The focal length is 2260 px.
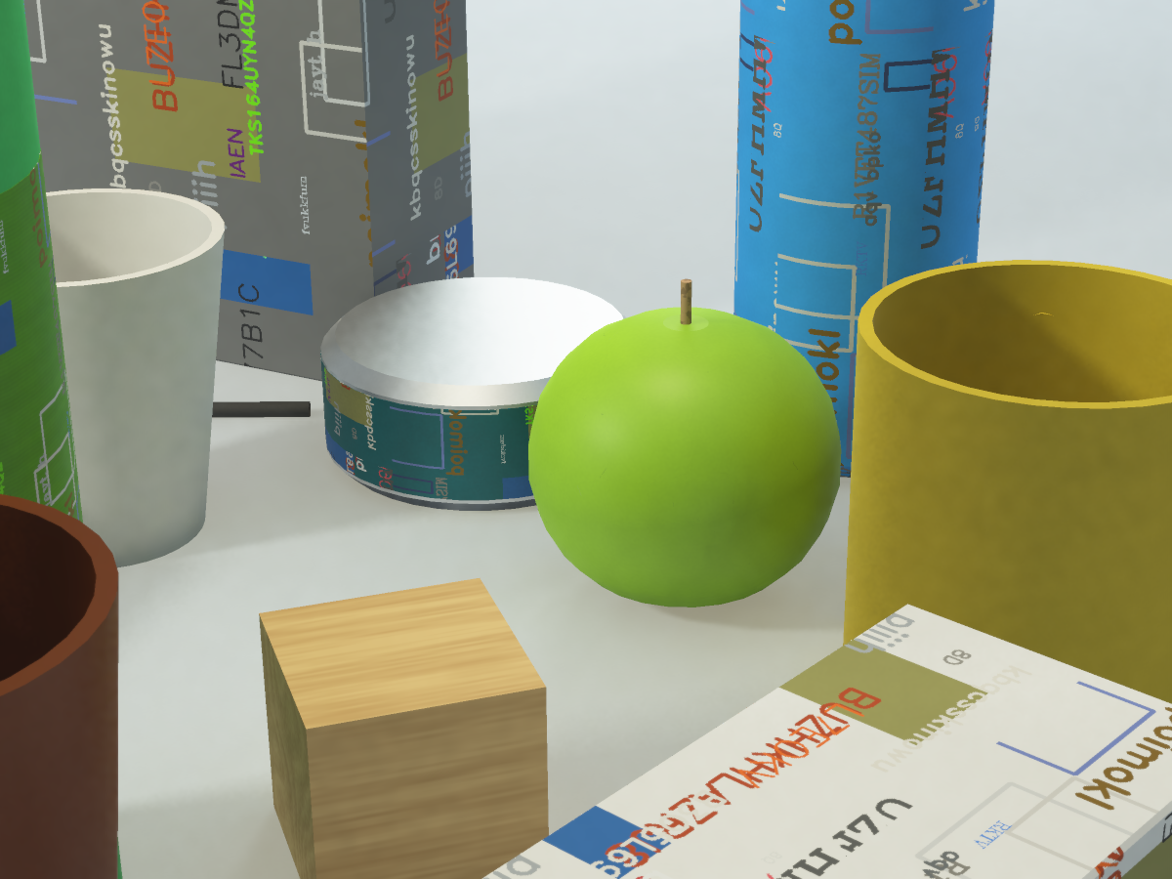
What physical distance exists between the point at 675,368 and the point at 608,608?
66 mm

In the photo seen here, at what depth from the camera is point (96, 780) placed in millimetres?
304

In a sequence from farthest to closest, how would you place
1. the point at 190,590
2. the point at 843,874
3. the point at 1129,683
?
the point at 190,590
the point at 1129,683
the point at 843,874

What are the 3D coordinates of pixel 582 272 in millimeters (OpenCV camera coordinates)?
(-1, -55, 737)

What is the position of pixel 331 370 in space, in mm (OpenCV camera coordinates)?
(-66, -18, 583)

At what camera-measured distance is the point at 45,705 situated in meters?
0.287

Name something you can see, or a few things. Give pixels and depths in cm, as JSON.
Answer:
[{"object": "cube", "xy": [404, 734], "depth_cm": 40.7}, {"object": "mug", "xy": [1017, 474], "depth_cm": 44.1}]

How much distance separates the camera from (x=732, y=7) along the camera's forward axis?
1058 mm

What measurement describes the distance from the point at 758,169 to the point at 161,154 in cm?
18.4

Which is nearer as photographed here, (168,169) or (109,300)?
(109,300)

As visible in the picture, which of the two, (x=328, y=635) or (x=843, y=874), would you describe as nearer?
(x=843, y=874)

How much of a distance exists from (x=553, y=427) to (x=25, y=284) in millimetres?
179

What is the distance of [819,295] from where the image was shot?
22.40 inches

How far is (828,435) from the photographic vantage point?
0.511 meters

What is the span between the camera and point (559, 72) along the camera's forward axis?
3.138ft

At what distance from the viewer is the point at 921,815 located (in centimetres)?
32.6

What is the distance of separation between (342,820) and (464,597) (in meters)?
0.055

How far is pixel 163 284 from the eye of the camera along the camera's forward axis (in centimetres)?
52.0
